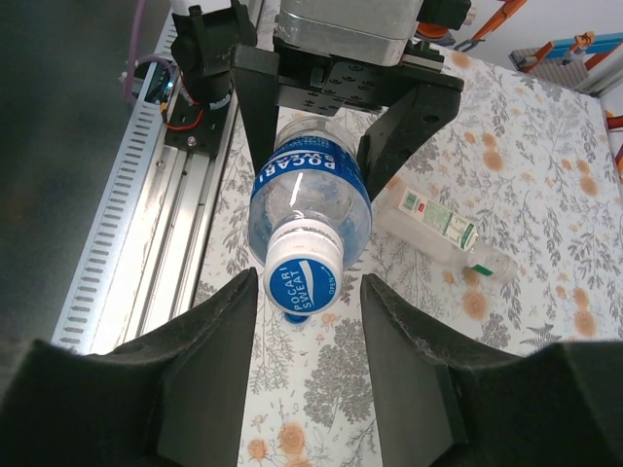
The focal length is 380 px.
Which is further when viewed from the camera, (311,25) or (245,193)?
(245,193)

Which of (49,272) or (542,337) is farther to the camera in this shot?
(542,337)

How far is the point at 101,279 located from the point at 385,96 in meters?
0.38

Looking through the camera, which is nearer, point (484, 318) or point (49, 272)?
point (49, 272)

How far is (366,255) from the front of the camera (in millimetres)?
527

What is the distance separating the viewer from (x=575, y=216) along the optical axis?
2.157ft

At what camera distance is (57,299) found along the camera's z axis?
1.357 feet

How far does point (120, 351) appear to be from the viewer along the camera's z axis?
75 millimetres

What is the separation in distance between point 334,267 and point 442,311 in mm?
436

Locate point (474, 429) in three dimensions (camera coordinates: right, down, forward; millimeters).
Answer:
(23, 28, 54)

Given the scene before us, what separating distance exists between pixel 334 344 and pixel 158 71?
451 millimetres

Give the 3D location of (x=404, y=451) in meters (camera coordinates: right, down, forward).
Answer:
(0.019, 0.047, 0.081)

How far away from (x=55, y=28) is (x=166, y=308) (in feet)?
1.39

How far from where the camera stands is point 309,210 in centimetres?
16.4

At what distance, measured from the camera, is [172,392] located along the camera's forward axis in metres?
0.06

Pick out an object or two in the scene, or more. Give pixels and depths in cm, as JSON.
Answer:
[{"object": "blue-and-white cap", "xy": [302, 275], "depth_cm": 13.8}, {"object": "slimmer bottle", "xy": [437, 227], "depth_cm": 50.0}, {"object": "worktop", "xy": [545, 194], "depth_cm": 65.7}]

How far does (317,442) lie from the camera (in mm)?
430

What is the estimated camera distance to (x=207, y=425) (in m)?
0.08
